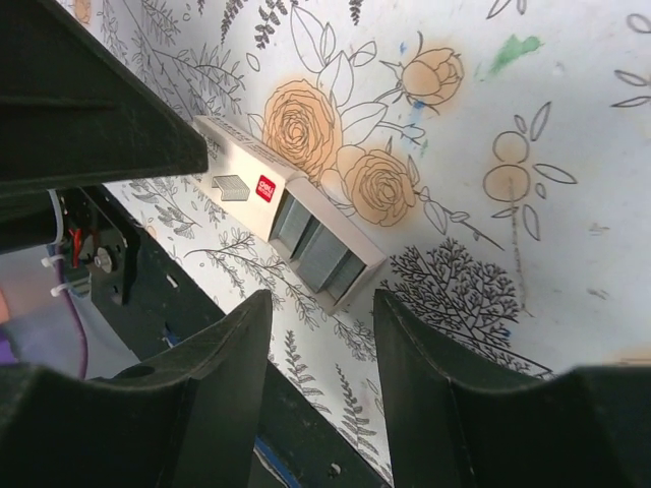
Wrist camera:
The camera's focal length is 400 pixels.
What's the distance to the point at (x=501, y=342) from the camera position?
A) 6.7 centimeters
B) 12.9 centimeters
B) 12.9 centimeters
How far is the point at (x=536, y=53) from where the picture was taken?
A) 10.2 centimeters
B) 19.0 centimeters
A) 10.2 centimeters
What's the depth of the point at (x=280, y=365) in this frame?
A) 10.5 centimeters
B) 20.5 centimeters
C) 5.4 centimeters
B) 20.5 centimeters
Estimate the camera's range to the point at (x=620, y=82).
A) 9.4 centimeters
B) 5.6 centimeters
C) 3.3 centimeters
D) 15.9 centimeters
A) 9.4 centimeters
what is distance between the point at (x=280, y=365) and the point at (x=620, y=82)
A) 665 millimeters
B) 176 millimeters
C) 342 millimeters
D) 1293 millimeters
B) 176 millimeters
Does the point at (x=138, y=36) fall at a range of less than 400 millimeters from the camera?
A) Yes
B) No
A) Yes
